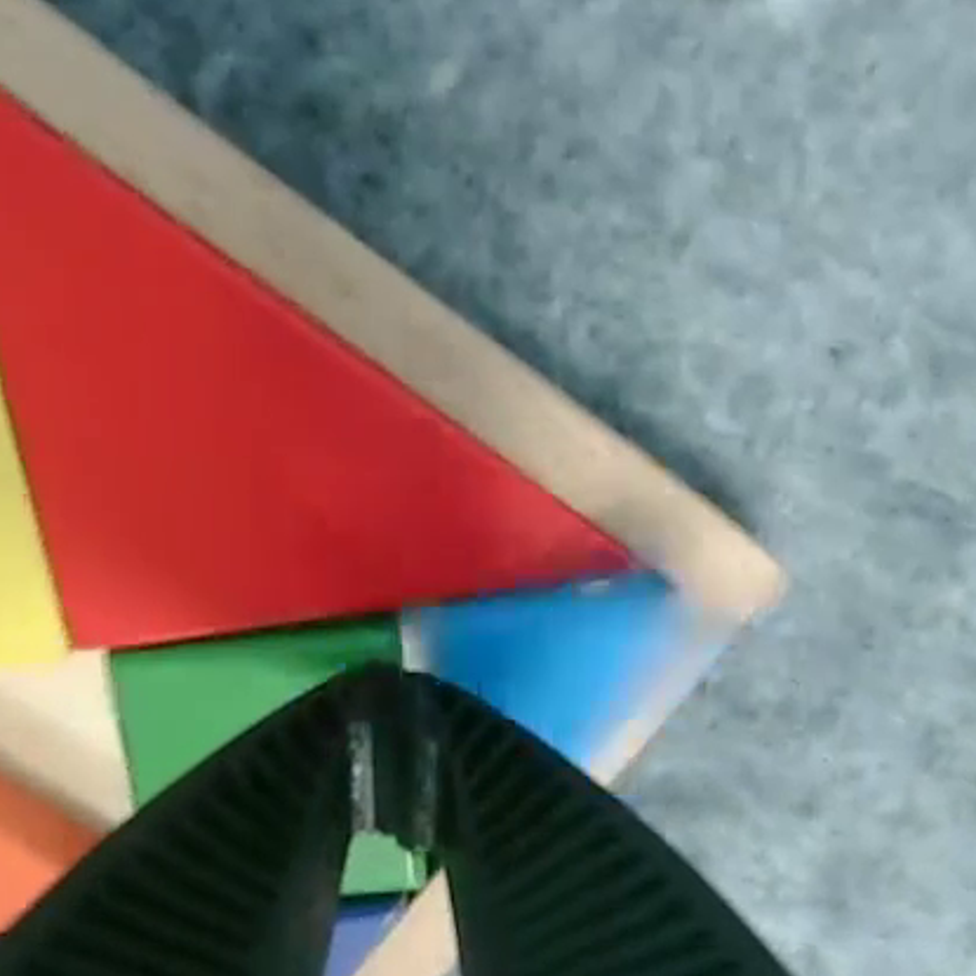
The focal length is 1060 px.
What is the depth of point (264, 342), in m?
0.115
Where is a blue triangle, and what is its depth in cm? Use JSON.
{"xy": [567, 659], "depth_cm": 12.7}
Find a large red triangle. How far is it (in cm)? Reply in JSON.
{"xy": [234, 476], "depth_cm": 11.9}
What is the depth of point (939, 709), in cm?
13.6
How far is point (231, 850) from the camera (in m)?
0.093
